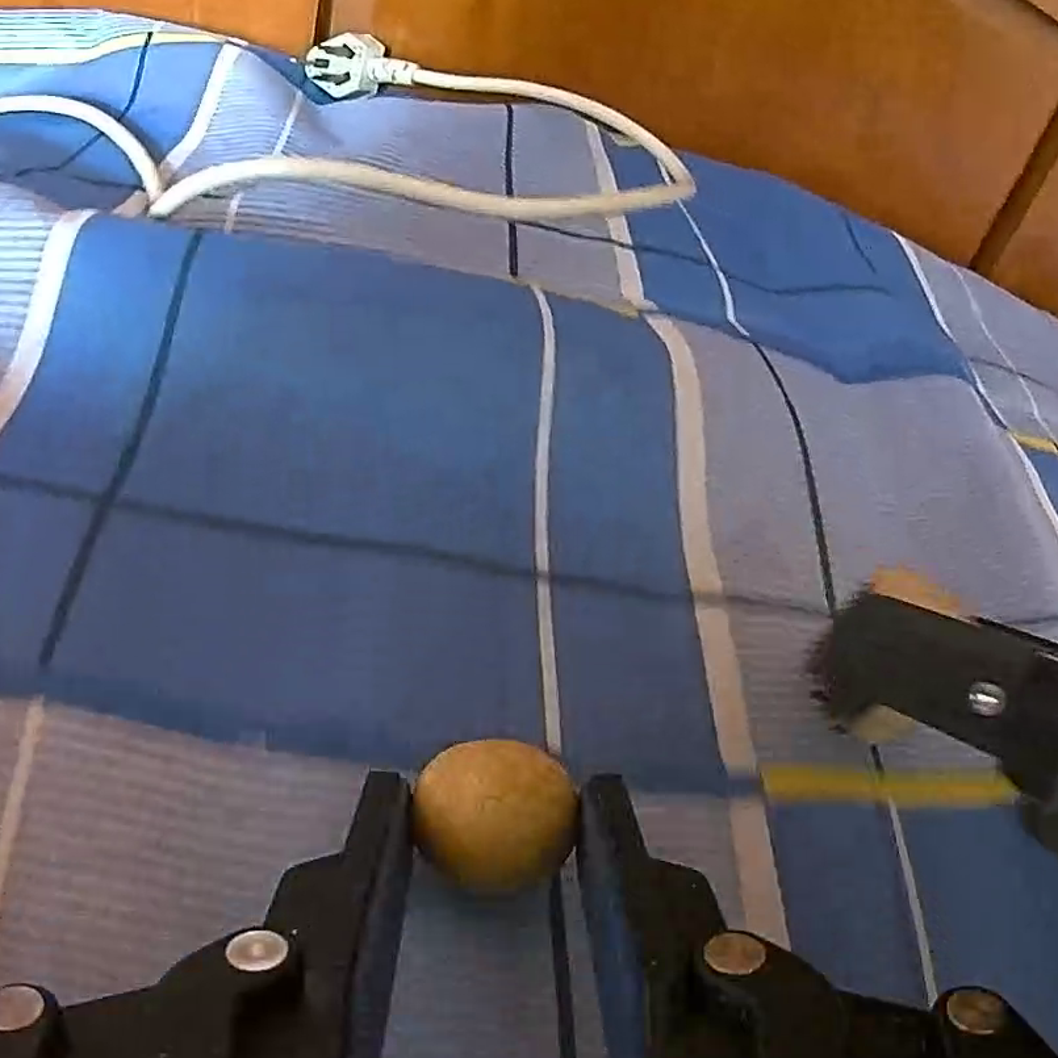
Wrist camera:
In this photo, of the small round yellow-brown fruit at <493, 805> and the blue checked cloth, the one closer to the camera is the small round yellow-brown fruit.
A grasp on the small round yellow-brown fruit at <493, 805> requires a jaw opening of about 0.023m.
